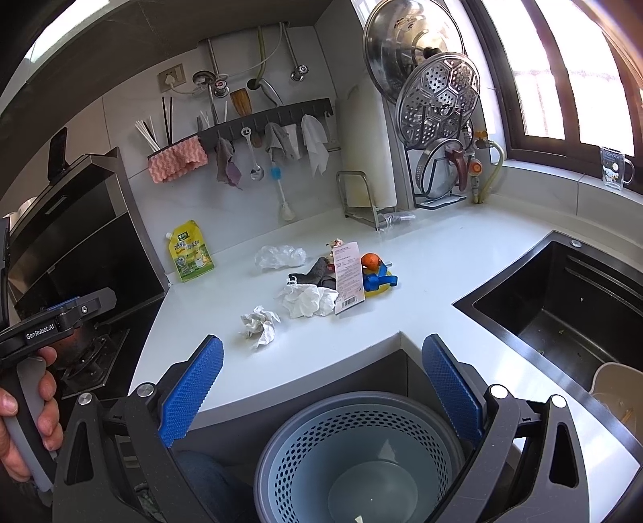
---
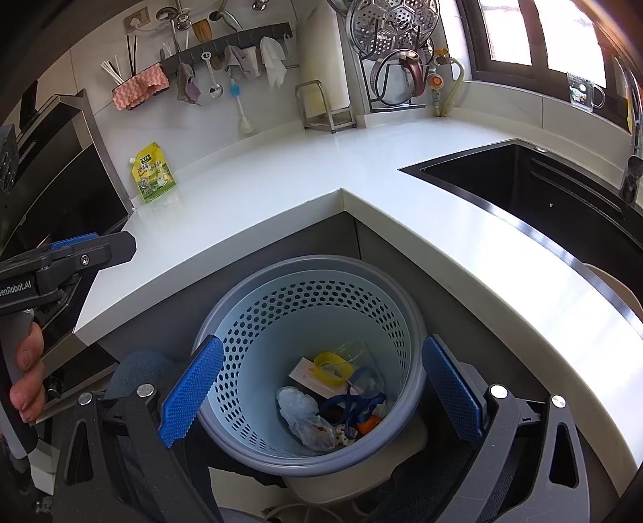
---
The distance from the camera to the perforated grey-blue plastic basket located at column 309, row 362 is 44.3 cm.
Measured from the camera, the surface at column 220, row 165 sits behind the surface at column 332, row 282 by 30.8 cm.
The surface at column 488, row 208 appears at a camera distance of 22.5 cm.
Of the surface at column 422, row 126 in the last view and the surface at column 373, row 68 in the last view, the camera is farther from the surface at column 422, row 126 in the last view.
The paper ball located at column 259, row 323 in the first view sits 37.6 cm from the camera.
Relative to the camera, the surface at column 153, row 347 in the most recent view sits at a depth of 32.7 cm.
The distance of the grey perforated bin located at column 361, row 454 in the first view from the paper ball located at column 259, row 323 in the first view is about 33.7 cm.
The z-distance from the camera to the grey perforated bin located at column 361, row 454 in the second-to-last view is 39.7 cm.
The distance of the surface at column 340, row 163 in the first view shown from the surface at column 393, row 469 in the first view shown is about 89.0 cm.
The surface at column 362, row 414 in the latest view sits 36.3 cm from the camera.
